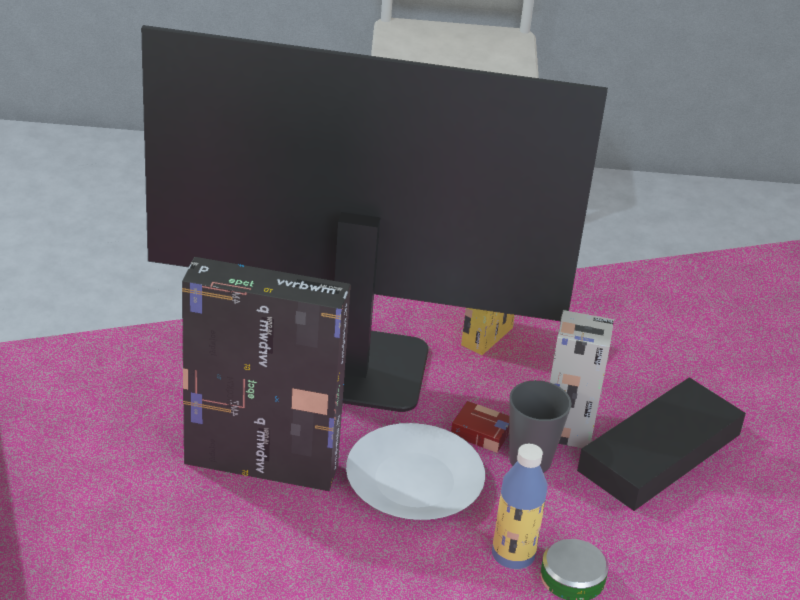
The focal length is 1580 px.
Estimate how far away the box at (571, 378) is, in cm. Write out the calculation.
Physical size: about 7.0 cm
Endpoints: (551, 375), (601, 384)
Size in the image = sqrt((601 - 551)^2 + (384 - 375)^2) = 51 px
Distance = focal length * physical size / size in the image = 1580 * 7.0 / 51 = 216.9 cm
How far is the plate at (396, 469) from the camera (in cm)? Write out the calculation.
Physical size: about 19.0 cm
Endpoints: (346, 465), (484, 477)
Size in the image = sqrt((484 - 346)^2 + (477 - 465)^2) = 139 px
Distance = focal length * physical size / size in the image = 1580 * 19.0 / 139 = 216.0 cm
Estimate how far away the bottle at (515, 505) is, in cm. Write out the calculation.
Physical size: about 5.7 cm
Endpoints: (499, 502), (543, 510)
Size in the image = sqrt((543 - 499)^2 + (510 - 502)^2) = 45 px
Distance = focal length * physical size / size in the image = 1580 * 5.7 / 45 = 200.1 cm
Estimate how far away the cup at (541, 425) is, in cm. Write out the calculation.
Physical size: about 7.3 cm
Endpoints: (509, 418), (562, 430)
Size in the image = sqrt((562 - 509)^2 + (430 - 418)^2) = 54 px
Distance = focal length * physical size / size in the image = 1580 * 7.3 / 54 = 213.6 cm
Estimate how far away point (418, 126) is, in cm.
209.6
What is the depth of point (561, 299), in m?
2.231
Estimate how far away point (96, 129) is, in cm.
461.6
